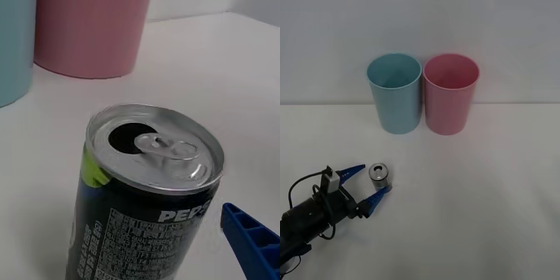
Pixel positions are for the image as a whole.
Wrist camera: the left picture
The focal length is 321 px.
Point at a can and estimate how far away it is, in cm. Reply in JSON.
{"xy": [141, 222], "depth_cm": 10.9}
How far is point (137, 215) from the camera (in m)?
0.107
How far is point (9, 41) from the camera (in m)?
0.285
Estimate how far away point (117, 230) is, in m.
0.114
